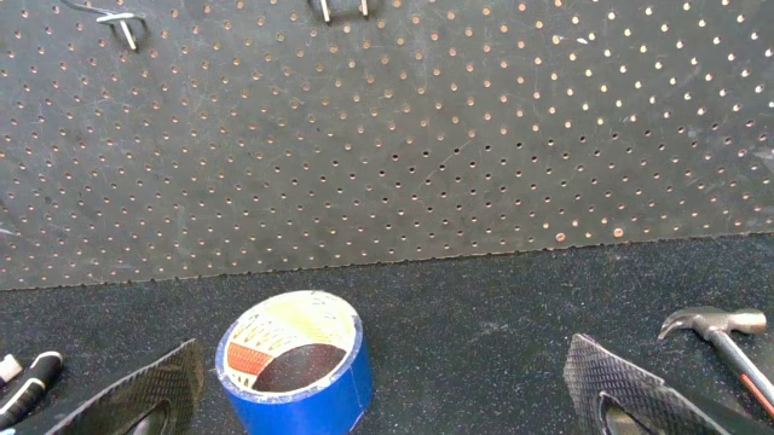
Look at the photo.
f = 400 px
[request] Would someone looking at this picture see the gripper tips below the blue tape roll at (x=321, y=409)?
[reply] No.
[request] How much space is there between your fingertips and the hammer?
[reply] 27.1 centimetres.
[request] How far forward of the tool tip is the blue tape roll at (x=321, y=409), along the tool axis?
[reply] 6.8 centimetres.
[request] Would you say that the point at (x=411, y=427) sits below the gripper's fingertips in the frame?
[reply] Yes.
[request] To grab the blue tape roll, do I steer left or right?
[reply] Left.
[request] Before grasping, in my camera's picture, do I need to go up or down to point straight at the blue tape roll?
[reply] Down.
